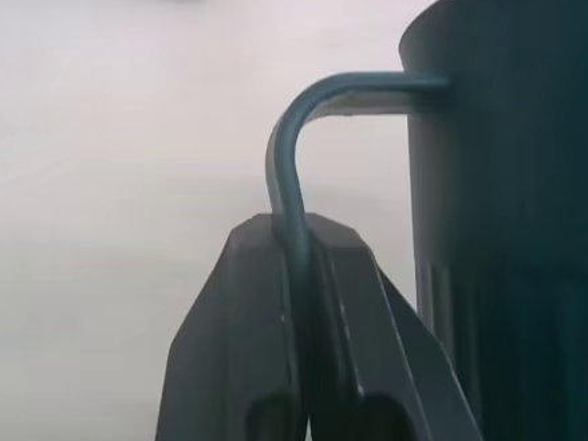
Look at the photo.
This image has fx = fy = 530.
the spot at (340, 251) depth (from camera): 7.4 cm
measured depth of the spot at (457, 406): 6.2 cm
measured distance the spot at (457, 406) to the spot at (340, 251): 2.4 cm
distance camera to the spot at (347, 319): 6.4 cm
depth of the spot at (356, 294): 6.7 cm
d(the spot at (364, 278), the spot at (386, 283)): 0.6 cm
